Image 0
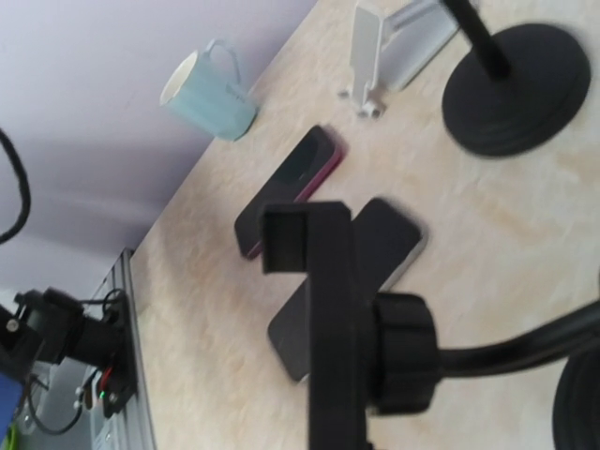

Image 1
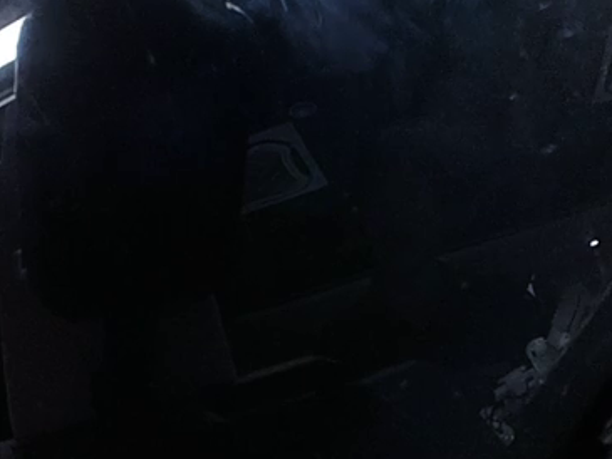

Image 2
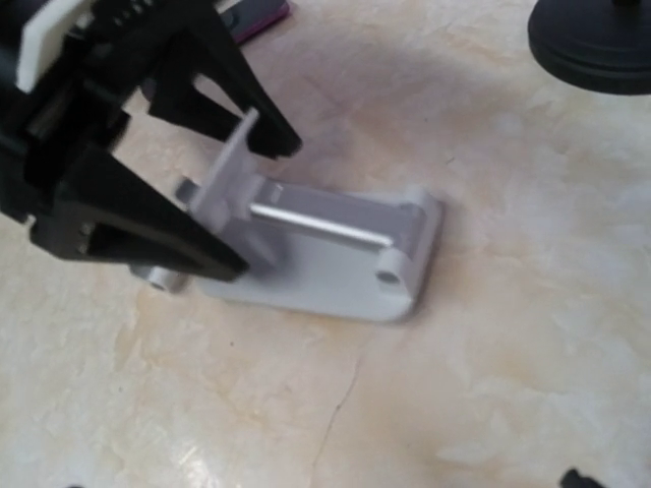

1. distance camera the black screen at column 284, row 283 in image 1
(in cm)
Roughly 5cm.
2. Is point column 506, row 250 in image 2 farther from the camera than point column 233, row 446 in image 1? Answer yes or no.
Yes.
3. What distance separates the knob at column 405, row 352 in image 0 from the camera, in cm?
Roughly 9cm.
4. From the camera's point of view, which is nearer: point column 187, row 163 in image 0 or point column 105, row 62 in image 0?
Point column 105, row 62 in image 0.
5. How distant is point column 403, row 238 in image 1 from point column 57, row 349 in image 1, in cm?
Roughly 3cm.
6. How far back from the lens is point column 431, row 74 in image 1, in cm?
Roughly 5cm.
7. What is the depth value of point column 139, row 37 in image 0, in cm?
Roughly 65cm.
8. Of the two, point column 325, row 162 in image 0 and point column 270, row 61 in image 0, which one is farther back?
Point column 270, row 61 in image 0.
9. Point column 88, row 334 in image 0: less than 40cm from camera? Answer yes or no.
No.
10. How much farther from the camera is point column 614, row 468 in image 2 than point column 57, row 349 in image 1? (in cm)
10cm.
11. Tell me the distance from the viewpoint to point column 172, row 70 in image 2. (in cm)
Roughly 22cm.
